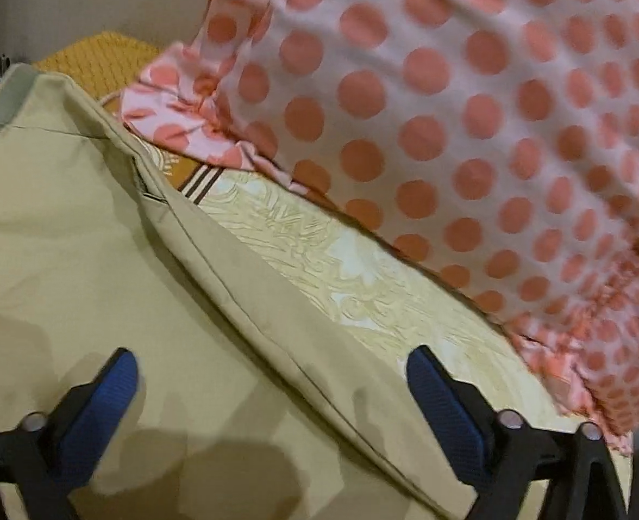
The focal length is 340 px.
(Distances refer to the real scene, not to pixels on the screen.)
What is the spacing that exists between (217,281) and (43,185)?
0.110 m

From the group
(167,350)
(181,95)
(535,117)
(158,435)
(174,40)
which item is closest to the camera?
(158,435)

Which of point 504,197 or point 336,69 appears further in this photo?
point 504,197

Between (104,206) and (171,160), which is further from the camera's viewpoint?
(171,160)

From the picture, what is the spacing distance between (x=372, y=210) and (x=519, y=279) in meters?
0.135

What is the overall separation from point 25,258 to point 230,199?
0.125 meters

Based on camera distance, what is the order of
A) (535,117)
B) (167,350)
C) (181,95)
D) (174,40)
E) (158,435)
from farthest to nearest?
(174,40) → (181,95) → (535,117) → (167,350) → (158,435)

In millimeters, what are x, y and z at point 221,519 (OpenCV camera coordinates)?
(-33, 98, 94)

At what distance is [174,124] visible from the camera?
8.04 inches

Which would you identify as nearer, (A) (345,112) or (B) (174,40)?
(A) (345,112)

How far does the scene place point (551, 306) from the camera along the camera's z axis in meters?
0.250

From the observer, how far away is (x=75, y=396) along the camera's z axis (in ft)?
0.220

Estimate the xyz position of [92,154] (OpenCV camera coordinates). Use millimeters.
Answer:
(-127, -61, 152)

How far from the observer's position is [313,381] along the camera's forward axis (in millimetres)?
131

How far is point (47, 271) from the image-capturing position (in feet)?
0.359

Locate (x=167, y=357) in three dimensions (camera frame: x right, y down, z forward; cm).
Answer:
(-6.1, 4.0, 12.3)

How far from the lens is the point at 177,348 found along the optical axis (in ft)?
0.417

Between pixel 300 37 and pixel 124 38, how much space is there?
0.752 ft

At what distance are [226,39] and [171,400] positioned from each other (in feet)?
0.834

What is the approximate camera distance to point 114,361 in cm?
8.8

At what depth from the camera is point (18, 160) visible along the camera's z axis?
0.402ft

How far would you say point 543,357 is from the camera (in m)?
0.275

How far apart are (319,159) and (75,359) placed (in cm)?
17.9
